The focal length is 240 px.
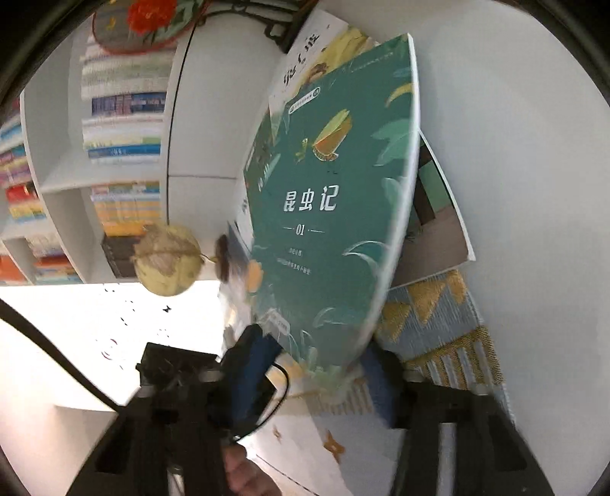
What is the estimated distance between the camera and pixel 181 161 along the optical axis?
0.425 metres

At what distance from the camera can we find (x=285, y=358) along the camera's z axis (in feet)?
0.923

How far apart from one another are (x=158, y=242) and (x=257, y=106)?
1.205 ft

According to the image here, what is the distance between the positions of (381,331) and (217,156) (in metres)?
0.486

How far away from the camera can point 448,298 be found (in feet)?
0.332

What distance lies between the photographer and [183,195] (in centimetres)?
50.6

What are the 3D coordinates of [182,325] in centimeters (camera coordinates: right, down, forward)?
(-103.9, 45.8, 171.1)

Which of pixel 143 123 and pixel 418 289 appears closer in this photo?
pixel 418 289

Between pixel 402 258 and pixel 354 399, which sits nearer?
pixel 402 258

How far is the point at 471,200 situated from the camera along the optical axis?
0.285ft

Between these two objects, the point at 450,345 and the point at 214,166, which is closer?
the point at 450,345

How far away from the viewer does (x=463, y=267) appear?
94 millimetres

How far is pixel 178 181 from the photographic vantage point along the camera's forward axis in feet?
1.525

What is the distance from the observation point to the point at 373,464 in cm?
13.9

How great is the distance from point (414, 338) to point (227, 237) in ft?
1.820

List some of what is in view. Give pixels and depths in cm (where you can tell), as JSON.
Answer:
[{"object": "small globe", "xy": [167, 263], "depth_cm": 46.7}, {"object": "white book", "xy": [305, 60]}]

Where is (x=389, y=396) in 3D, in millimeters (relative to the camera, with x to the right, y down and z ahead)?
(30, 47, 74)

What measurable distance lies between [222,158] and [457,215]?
50.2 cm
